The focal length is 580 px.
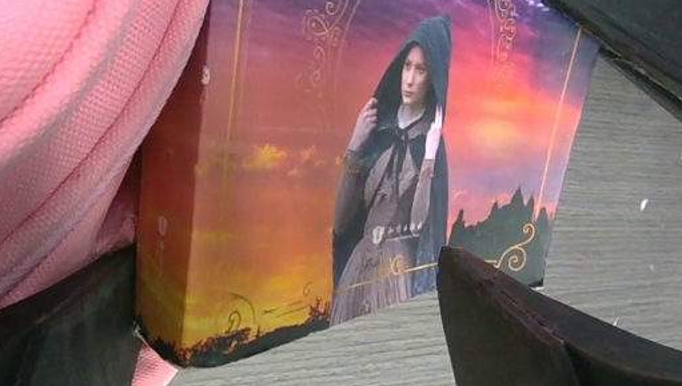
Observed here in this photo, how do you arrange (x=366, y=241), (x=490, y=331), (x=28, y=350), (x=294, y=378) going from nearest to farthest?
(x=28, y=350) → (x=490, y=331) → (x=366, y=241) → (x=294, y=378)

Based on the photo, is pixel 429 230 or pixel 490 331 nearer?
pixel 490 331

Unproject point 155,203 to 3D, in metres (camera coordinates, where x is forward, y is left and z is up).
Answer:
(0.123, 0.041, -0.002)

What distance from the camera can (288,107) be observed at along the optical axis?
127 mm

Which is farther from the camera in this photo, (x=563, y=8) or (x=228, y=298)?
(x=563, y=8)

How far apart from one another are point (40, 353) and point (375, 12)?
0.337ft

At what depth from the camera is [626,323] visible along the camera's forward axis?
0.987 feet

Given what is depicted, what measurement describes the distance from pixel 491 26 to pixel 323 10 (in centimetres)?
6.4

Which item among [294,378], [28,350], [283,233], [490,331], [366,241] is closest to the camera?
[28,350]

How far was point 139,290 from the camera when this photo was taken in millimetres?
129

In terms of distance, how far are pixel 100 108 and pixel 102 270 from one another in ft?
0.130

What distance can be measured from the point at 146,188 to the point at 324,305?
54 mm

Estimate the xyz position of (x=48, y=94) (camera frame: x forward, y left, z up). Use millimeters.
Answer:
(85, 45, 15)

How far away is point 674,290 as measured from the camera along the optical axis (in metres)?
0.310

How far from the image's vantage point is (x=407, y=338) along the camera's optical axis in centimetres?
23.9

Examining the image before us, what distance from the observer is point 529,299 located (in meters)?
0.107

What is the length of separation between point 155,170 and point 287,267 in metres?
0.038

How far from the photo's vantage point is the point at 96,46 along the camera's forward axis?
3.50 inches

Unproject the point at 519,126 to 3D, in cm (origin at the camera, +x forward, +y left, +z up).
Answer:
(19.2, -5.8, 2.2)

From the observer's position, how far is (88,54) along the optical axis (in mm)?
88

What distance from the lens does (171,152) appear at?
0.119 meters

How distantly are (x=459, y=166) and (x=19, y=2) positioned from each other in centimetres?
13.2
